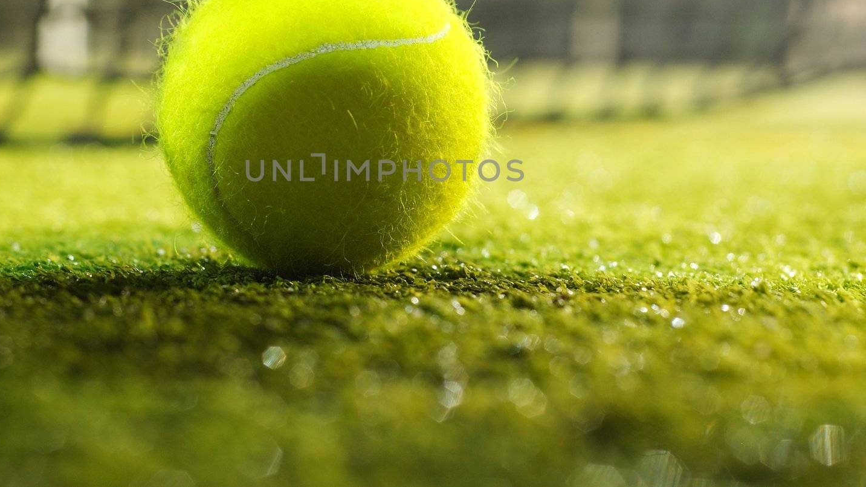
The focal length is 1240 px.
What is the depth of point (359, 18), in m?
0.247
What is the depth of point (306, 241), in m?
0.251
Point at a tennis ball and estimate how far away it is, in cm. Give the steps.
Position in the image: (326, 110)
Edge pixels: (180, 188), (468, 29)
Span in the image = √((468 - 180)² + (188 - 29)²) = 329 px
True span ≈ 6.6 cm
Distance = focal length × true span / span in the image = 1240 × 6.6 / 329 = 24.9 cm
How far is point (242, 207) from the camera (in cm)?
25.0
